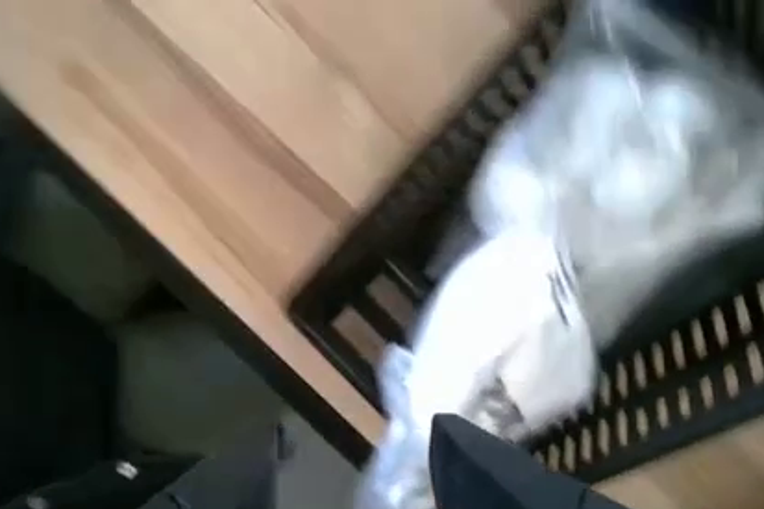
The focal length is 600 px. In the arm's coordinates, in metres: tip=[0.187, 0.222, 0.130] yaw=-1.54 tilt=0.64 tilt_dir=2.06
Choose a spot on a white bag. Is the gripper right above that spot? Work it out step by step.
White bag: at (572, 241)
Spot straight below the gripper: (489, 277)
Gap right in the picture ≈ 0.015 m
Gap up in the picture ≈ 0.010 m
Picture right, in the arm's axes = (cos(yaw), sin(yaw)) = (cos(-1.54), sin(-1.54)) = (0.031, -1.000)
Picture up, in the arm's axes = (-sin(yaw), cos(yaw)) = (1.000, 0.031)
Move = gap right × picture right + gap up × picture up = 0.015 × (0.031, -1.000) + 0.010 × (1.000, 0.031) = (0.010, -0.015) m
New position = tip + move = (0.187, 0.222) + (0.010, -0.015) = (0.197, 0.207) m
Length of the move = √(0.010² + (-0.015)²) = 0.018 m
Lined up (within 0.02 m)? 0.018 < 0.02, so yes
